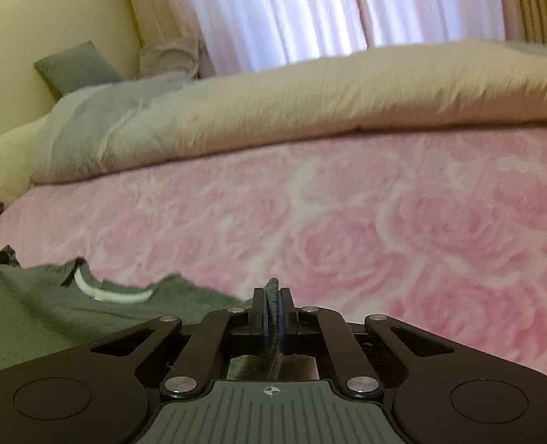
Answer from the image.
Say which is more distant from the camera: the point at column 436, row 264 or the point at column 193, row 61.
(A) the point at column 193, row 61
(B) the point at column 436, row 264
(A) the point at column 193, row 61
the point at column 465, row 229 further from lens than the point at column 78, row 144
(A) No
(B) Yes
(A) No
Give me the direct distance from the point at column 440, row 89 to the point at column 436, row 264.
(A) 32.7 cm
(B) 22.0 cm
(A) 32.7 cm
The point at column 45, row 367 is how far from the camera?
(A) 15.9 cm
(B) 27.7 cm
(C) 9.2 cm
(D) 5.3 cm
(D) 5.3 cm
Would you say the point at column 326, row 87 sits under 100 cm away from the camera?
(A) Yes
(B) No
(A) Yes
